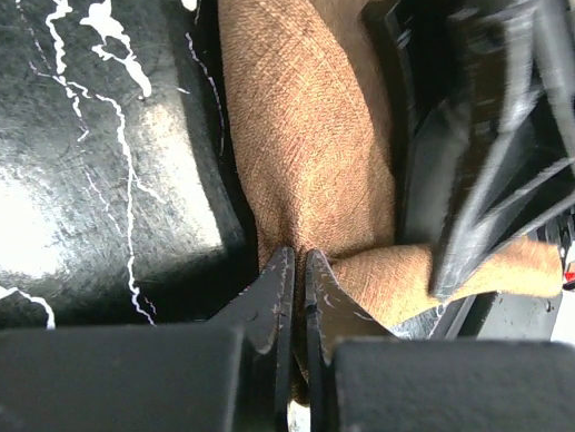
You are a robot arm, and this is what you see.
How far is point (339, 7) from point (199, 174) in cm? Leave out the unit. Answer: 10.6
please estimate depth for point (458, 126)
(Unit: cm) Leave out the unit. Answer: 19.3
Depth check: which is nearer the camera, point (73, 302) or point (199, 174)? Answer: point (73, 302)
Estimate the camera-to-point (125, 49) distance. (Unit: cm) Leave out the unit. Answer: 12.3
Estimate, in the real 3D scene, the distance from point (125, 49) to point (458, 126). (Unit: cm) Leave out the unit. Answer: 14.3
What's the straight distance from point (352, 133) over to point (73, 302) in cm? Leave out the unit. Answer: 10.6
